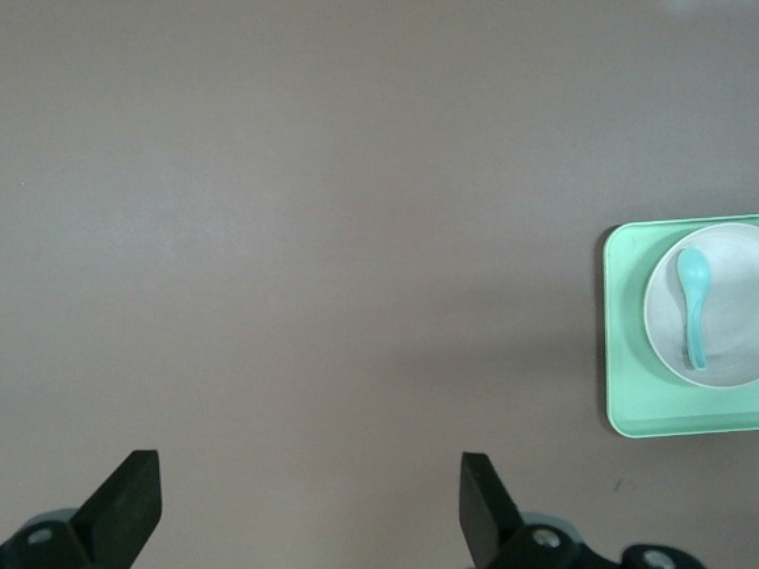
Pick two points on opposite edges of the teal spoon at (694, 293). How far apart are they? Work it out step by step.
True span ≈ 14.4 cm
Edge pixels: (694, 249), (694, 368)
Span in the image = 368 - 249 = 119 px
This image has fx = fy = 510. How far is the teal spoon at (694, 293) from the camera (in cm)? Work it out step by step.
Distance = focal length · true span / span in the image = 510 · 14.4 / 119 = 61.7 cm
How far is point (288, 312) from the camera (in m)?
0.622
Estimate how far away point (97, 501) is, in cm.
12.0
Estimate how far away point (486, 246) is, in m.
0.619
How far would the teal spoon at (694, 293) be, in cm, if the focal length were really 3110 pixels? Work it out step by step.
Distance = focal length · true span / span in the image = 3110 · 14.4 / 119 = 376.3 cm
